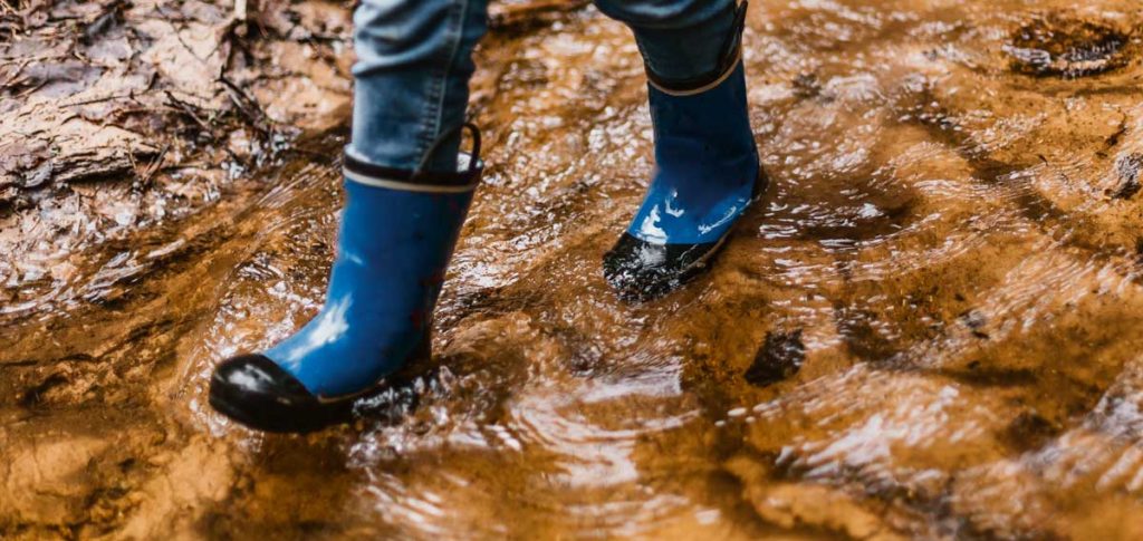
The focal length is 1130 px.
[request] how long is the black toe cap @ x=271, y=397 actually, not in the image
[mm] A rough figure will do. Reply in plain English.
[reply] close to 103 mm
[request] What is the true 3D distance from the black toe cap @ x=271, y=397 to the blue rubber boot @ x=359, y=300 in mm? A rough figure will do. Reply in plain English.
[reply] 93 mm
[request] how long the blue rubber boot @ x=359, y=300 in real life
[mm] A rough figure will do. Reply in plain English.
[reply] 265 mm.
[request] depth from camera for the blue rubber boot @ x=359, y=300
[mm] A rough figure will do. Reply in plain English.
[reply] It's 828 mm away.
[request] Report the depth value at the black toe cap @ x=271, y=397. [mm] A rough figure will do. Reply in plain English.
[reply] I'd estimate 798 mm.
